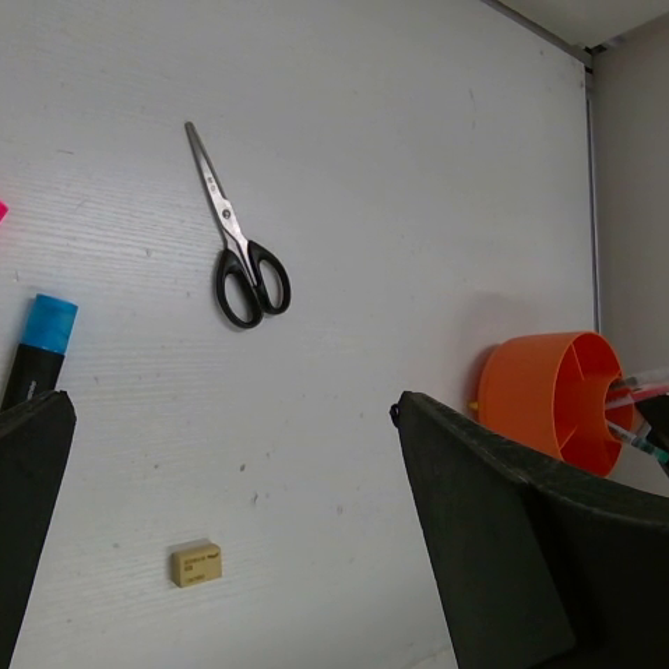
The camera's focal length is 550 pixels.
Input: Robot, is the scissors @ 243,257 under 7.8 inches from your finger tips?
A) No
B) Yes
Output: A)
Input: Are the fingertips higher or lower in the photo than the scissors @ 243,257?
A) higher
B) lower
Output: B)
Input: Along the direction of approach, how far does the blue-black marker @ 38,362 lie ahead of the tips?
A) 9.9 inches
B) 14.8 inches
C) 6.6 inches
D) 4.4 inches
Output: D)
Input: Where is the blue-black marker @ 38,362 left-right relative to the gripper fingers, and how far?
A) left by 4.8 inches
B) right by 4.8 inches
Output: A)
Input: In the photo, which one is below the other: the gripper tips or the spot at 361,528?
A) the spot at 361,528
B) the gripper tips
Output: A)
